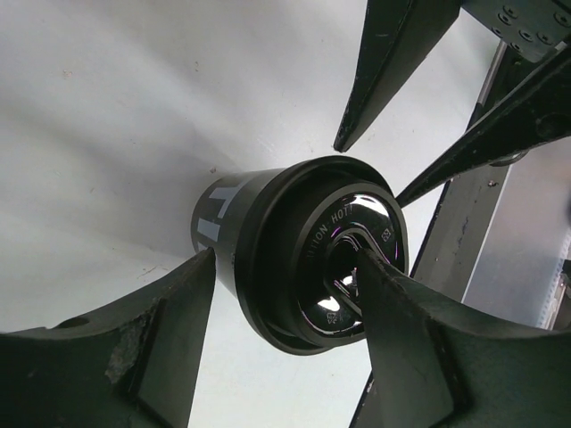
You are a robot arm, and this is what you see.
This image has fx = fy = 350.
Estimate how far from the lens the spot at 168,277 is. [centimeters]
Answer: 11.2 centimeters
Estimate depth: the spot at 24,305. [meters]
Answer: 0.166 meters
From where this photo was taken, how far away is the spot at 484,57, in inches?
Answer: 15.2 inches
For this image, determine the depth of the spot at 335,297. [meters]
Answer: 0.137 meters
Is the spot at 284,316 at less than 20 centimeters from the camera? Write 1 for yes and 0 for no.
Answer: 1
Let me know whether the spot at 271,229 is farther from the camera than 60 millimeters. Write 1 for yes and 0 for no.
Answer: 1
